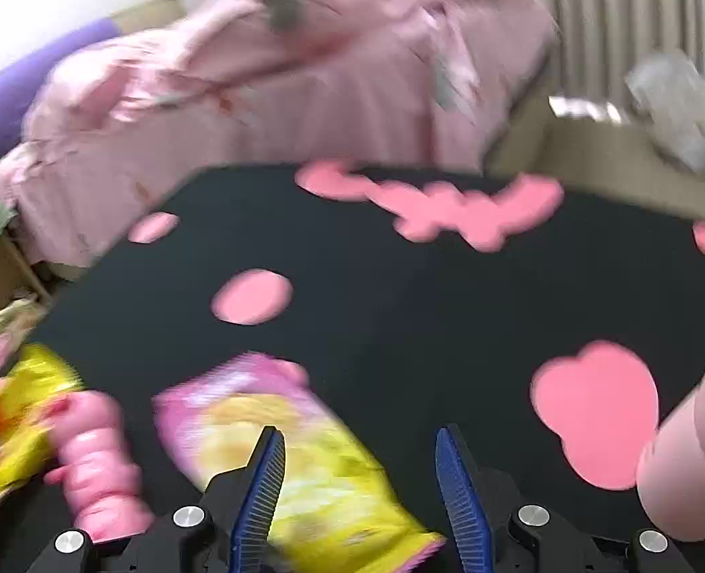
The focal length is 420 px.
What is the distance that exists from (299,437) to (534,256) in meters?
0.170

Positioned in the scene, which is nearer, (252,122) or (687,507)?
(687,507)

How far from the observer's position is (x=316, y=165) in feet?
1.210

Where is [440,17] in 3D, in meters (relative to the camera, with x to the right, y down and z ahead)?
(0.117, -0.376, 0.479)

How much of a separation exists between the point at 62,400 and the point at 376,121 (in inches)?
14.65

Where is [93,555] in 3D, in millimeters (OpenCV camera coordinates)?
(-52, 51, 57)

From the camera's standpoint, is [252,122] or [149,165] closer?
[252,122]

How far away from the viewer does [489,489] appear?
0.267 feet

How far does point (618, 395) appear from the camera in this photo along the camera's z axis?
6.04 inches

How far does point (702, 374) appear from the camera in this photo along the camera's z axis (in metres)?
0.149

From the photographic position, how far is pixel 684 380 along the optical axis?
15.0 cm

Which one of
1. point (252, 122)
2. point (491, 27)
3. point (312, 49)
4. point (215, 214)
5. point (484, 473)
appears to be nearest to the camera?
point (484, 473)

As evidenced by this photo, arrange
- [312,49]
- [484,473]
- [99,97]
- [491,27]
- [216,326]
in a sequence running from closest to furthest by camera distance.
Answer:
[484,473] < [216,326] < [312,49] < [99,97] < [491,27]

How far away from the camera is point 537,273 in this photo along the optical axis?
0.219m

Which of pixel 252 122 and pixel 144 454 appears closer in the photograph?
pixel 144 454

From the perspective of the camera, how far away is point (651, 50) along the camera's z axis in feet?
4.285

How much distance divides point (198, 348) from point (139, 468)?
0.075 m

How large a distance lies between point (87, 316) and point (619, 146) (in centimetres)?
174.9

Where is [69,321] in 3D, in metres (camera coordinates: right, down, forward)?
(-0.216, 0.020, 0.265)

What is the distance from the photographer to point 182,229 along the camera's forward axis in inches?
12.91

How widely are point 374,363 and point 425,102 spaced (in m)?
0.361

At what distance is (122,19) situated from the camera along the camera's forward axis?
1740 millimetres

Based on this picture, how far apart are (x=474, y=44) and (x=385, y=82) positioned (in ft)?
0.913
